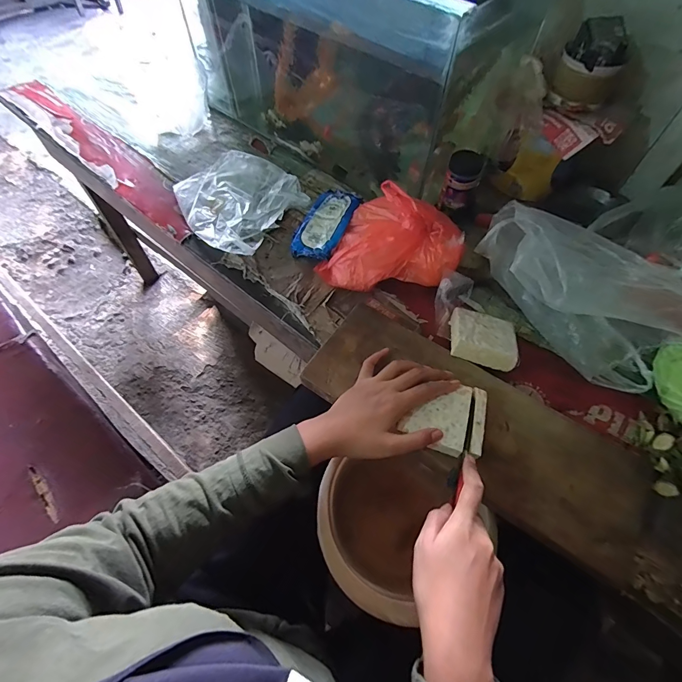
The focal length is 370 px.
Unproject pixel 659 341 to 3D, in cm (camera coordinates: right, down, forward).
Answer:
(43.8, 0.0, 50.7)

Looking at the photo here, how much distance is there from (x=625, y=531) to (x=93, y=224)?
6.579 feet

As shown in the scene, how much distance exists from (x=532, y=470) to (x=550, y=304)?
233 millimetres

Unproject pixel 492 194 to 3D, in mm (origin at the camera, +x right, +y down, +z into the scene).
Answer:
(305, -296, 745)

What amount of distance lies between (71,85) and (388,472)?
46.45 inches

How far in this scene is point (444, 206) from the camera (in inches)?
26.02

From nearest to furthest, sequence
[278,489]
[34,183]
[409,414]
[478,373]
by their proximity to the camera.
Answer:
[278,489] < [409,414] < [478,373] < [34,183]

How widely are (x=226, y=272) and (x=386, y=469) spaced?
0.41m

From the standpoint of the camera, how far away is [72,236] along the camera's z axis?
5.272 feet

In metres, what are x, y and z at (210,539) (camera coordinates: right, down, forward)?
(-0.133, 0.203, 0.377)

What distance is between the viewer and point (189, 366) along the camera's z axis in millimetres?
1283

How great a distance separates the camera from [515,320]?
577 millimetres

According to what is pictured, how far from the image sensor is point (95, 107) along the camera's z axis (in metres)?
0.85

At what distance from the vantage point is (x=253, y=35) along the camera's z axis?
2.376 ft

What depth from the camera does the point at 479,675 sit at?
27.5cm

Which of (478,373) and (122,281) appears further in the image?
(122,281)

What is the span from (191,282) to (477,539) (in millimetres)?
1426

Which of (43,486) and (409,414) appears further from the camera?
(43,486)

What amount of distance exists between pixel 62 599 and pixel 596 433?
56.1 cm

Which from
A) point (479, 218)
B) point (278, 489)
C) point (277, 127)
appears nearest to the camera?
point (278, 489)

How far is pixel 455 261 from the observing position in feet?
1.76

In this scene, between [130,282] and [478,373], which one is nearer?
[478,373]

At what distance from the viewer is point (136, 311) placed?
1.39 meters
